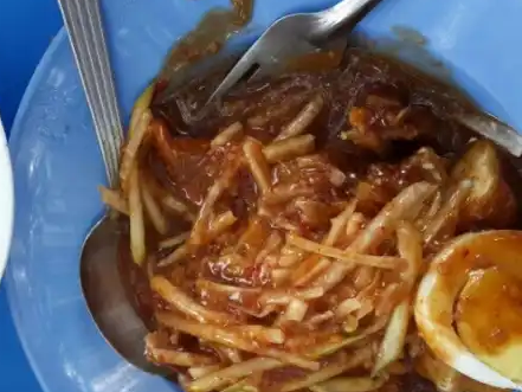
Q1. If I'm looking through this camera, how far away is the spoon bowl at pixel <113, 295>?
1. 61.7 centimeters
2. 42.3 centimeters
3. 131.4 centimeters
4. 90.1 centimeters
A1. 2

